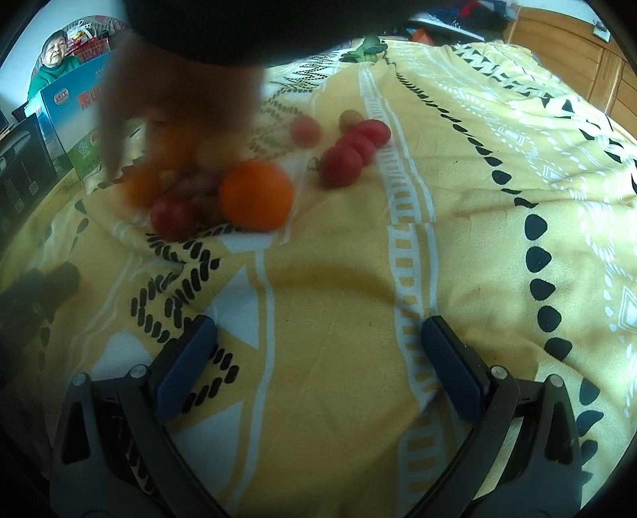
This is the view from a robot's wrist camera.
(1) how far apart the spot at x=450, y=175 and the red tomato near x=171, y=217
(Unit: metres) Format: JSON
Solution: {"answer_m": 0.17}
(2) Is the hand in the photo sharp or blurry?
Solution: The hand is blurry, as if it was moving when the photo was taken.
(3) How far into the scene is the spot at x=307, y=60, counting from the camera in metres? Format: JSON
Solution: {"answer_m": 0.48}
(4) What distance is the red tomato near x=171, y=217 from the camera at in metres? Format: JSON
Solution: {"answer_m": 0.12}
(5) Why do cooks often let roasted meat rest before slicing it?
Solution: Resting helps the meat hold on to more of its juices when it is cut.
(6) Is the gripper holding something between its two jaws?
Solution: No, the space between the jaws is empty.
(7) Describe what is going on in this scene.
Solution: A blurred hand reaches over a group of round red and orange items on a yellow patterned cloth. The two dark jaws of a gripper are open in the foreground. Colourful boxes stand at the left, and a wooden surface can be seen at the upper right.
